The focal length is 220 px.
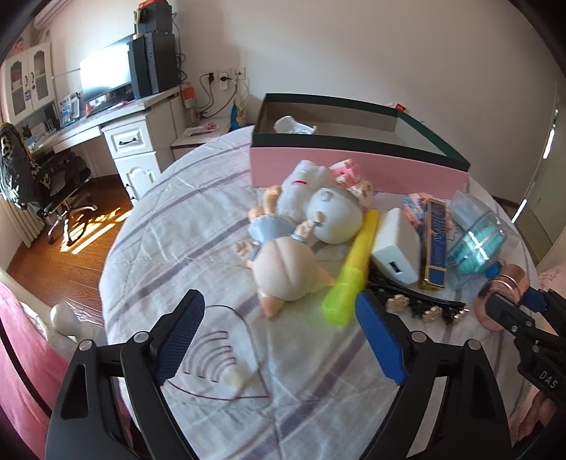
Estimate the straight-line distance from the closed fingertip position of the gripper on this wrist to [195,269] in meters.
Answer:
0.06

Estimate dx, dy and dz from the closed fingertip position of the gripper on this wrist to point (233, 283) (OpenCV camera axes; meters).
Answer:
(-0.030, -0.001, 0.012)

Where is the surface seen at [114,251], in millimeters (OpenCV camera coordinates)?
(-151, 18, 159)

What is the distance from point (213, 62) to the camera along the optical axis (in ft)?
3.25

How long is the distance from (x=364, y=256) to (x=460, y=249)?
88mm

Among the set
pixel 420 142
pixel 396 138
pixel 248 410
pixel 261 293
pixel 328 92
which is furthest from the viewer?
pixel 328 92

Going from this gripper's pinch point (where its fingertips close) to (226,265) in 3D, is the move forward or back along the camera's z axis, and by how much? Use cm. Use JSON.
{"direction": "forward", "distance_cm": 2.2}

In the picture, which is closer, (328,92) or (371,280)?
(371,280)

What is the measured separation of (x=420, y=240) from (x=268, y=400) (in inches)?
6.68

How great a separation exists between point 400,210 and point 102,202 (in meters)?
2.01

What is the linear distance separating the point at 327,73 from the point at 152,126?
103.5cm

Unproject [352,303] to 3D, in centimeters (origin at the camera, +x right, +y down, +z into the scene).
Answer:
(4.4, 4.2, 11.8)

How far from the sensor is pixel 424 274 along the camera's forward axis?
0.14m

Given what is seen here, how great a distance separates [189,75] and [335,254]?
1.47 metres

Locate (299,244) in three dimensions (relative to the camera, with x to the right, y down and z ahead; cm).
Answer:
(1.2, 0.7, 12.7)

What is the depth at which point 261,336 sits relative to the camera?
117 mm

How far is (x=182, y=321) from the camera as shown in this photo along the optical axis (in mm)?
82

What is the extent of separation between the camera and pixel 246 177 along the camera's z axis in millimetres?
237

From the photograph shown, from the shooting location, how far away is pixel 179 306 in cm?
8.9

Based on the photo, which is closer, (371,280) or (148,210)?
(371,280)

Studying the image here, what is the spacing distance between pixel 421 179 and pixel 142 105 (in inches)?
41.03

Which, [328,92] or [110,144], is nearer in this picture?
[110,144]

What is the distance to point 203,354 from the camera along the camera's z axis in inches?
4.20

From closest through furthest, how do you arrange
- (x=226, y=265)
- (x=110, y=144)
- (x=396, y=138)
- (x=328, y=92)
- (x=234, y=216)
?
(x=226, y=265), (x=234, y=216), (x=396, y=138), (x=110, y=144), (x=328, y=92)

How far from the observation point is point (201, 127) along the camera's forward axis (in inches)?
43.48

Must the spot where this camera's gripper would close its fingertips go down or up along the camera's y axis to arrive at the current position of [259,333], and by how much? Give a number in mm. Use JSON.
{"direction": "down", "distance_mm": 24}

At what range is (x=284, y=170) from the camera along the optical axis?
0.21 metres
